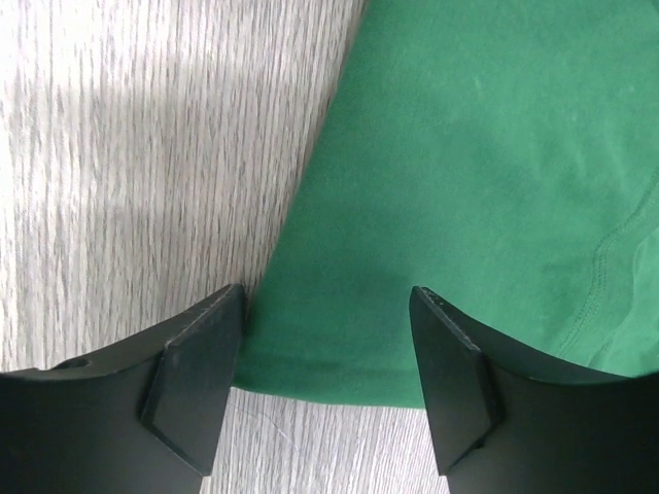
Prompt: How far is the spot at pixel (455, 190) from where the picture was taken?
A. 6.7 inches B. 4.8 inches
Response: A

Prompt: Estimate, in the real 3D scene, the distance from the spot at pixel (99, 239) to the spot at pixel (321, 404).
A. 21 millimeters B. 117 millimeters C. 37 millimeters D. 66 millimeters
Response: B

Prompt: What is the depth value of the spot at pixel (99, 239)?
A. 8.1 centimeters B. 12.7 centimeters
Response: B

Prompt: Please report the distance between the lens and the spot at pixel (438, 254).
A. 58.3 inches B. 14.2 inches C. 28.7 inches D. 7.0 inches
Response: D

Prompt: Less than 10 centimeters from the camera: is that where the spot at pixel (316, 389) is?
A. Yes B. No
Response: B

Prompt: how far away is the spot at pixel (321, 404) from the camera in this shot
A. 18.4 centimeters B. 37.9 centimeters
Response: A

